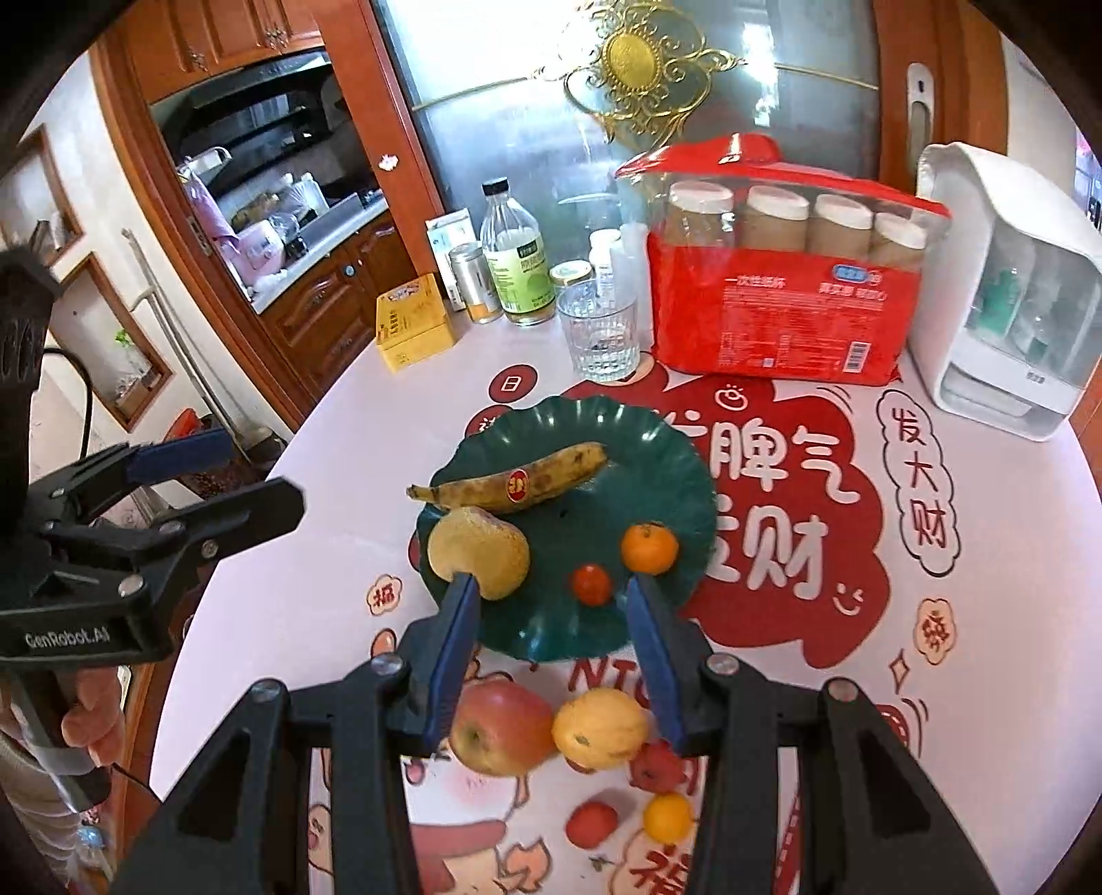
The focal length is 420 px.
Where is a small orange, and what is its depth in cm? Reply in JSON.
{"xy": [648, 548], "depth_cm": 28.1}
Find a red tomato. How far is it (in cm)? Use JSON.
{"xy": [591, 582], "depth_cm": 28.2}
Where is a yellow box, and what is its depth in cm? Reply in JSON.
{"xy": [411, 315], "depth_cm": 53.0}
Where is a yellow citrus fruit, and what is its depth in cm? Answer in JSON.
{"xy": [667, 818], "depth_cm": 17.8}
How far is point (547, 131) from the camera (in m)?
0.410
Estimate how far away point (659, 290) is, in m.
0.356
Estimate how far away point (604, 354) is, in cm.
41.5
